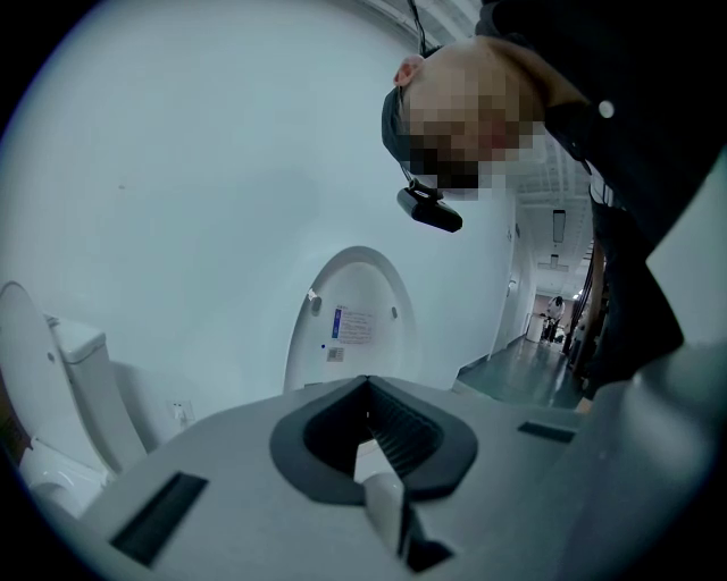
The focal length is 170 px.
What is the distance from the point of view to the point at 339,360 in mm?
447

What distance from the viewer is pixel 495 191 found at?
48.15 inches

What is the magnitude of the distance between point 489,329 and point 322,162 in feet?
6.154

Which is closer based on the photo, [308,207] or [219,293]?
[219,293]

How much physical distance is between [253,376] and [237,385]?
5.0cm

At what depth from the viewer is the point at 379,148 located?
0.509m

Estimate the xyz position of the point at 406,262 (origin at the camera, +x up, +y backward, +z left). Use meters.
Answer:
(0.113, -0.642, -0.159)

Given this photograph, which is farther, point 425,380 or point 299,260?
point 425,380

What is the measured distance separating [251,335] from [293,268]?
19.6 cm

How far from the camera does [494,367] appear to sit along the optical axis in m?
1.582

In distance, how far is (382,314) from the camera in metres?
0.528

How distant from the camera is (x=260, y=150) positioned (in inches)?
12.73

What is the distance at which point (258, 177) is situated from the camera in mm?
336

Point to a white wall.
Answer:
(206, 205)

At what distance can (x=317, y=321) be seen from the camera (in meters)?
0.415

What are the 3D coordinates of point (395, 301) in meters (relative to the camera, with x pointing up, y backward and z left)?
(-0.031, -0.556, -0.103)

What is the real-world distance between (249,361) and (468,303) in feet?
3.949

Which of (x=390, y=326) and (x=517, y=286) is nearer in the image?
(x=390, y=326)
